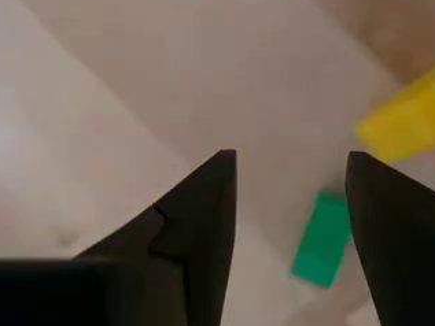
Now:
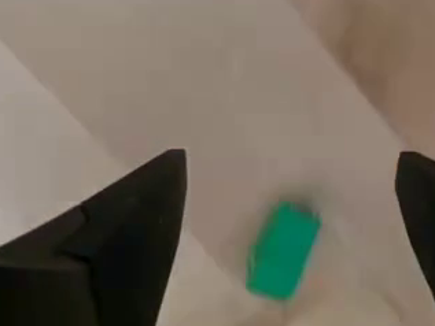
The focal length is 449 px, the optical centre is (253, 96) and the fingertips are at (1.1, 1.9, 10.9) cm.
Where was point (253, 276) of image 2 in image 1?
[295, 261]
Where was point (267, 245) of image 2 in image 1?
[307, 232]
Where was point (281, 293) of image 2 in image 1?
[325, 281]
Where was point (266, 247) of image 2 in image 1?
[306, 234]
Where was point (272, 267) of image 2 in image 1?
[312, 256]
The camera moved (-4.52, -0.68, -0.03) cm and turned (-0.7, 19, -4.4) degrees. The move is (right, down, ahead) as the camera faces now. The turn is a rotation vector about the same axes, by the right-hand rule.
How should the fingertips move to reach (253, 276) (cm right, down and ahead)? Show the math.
Same point in image 1: (295, 261)
Lens distortion: small
Without the rotation = (295, 261) rotated by (0.7, -19, 4.4) degrees = (131, 256)
Parallax in x = 131 - 253 = -122 px
Pixels from centre = 131 - 253 = -122 px
Depth = (focal length * move right - pixels from centre * move ahead) / parallax = (449 * (-4.52) - (-122) * (-0.03)) / (-122) = (-2029.48 - 3.66) / (-122) = -2033.14 / (-122) = 16.7 cm
Right of the camera = (x - centre x) * depth / focal length = (253 - 253) * 16.7 / 449 = 0.0 cm
Down from the camera = (y - centre y) * depth / focal length = (276 - 96) * 16.7 / 449 = 6.7 cm
From the fingertips = (right, down, depth) - fingertips = (0.0, 6.7, 16.7) - (1.1, 1.9, 10.9) = (-1.1, 4.8, 5.8) cm
Between the fingers? no
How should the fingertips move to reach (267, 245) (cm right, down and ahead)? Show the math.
Same point in image 1: (307, 232)
Lens distortion: small
Without the rotation = (307, 232) rotated by (0.7, -19, 4.4) degrees = (146, 227)
Parallax in x = 146 - 267 = -121 px
Pixels from centre = 146 - 253 = -107 px
Depth = (focal length * move right - pixels from centre * move ahead) / parallax = (449 * (-4.52) - (-107) * (-0.03)) / (-121) = (-2029.48 - 3.21) / (-121) = -2032.69 / (-121) = 16.8 cm
Right of the camera = (x - centre x) * depth / focal length = (267 - 253) * 16.8 / 449 = 0.5 cm
Down from the camera = (y - centre y) * depth / focal length = (245 - 96) * 16.8 / 449 = 5.6 cm
From the fingertips = (right, down, depth) - fingertips = (0.5, 5.6, 16.8) - (1.1, 1.9, 10.9) = (-0.6, 3.7, 5.9) cm
Between the fingers? no
